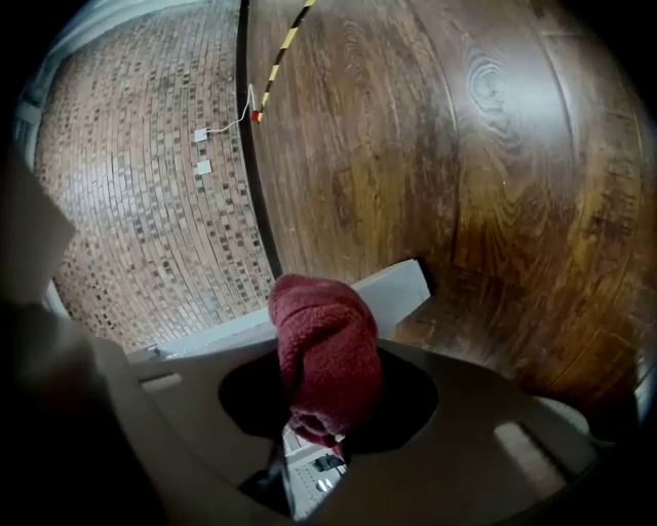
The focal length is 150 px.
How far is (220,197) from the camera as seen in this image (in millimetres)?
941

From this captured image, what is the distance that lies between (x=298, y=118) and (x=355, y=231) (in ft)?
1.170

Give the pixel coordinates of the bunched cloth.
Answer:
(323,354)

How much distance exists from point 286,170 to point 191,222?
929mm

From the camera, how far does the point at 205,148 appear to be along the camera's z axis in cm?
77.9

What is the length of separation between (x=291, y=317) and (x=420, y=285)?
159 millimetres

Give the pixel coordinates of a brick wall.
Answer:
(145,205)

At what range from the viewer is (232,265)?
43.65 inches

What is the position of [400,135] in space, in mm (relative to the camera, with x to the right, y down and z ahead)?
(83, -152, 151)

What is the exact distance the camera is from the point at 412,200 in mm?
172

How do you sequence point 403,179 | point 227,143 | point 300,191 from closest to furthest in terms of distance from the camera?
1. point 403,179
2. point 300,191
3. point 227,143

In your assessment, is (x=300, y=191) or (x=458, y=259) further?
(x=300, y=191)

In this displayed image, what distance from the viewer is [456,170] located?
0.118m

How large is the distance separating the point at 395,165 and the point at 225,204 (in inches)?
47.68

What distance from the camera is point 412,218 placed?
180 mm

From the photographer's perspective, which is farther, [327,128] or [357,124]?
[327,128]

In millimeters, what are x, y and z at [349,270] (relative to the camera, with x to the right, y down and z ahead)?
(40, 27, 361)

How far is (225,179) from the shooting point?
3.021ft

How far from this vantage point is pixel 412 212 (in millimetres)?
177
